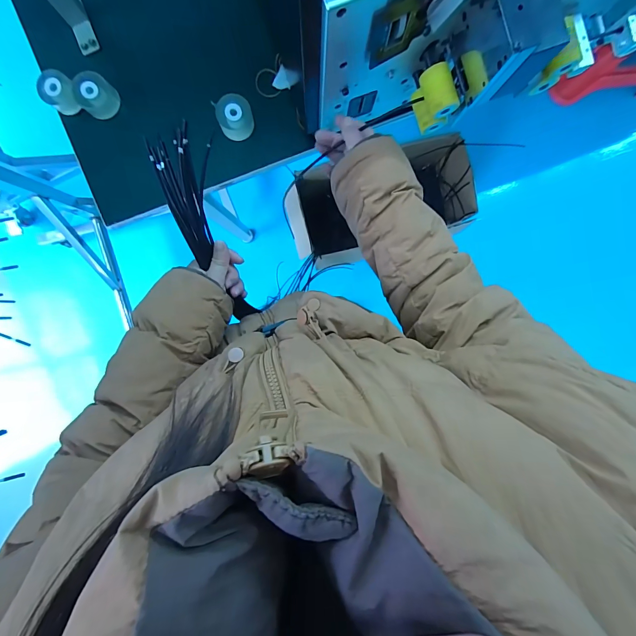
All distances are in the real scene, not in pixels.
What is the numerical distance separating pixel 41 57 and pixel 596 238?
1.996 metres

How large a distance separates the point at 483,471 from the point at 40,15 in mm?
844

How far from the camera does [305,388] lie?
219 mm

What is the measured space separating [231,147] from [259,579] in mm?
586

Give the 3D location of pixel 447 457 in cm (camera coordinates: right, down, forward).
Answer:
(7.2, 7.7, 18.4)

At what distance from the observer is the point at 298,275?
3.285 ft

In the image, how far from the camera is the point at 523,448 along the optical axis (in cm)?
18.5

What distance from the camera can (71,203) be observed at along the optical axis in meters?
1.000

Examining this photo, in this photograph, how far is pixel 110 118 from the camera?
54.7 cm

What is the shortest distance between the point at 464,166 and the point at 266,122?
2.386ft

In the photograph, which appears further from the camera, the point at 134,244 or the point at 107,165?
the point at 134,244

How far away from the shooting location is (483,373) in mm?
262

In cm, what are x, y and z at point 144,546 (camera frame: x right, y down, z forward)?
(-4.5, 5.9, 8.6)

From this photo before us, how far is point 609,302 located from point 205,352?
2.001 m

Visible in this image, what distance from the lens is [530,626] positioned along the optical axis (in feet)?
0.295

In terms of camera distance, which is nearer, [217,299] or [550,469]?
[550,469]

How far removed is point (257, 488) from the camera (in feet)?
0.294

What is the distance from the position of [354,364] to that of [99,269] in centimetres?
111.6

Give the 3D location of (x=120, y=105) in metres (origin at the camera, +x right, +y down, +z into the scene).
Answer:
(-0.324, -0.349, 0.550)

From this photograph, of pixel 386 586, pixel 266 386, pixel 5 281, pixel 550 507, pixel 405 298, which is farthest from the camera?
pixel 5 281

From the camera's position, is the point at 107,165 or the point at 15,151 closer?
the point at 107,165

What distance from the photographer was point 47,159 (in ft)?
3.759

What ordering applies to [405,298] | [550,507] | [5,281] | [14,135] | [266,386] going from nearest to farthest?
[550,507], [266,386], [405,298], [14,135], [5,281]
